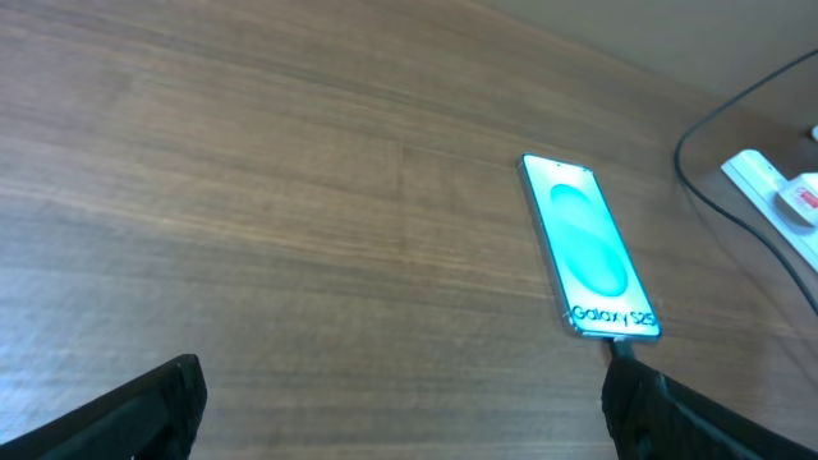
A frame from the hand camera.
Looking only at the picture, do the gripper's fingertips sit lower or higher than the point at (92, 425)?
higher
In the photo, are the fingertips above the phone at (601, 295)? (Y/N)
N
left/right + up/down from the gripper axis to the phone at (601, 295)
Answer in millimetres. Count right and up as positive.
120, -78
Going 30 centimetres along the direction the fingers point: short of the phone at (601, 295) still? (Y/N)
N
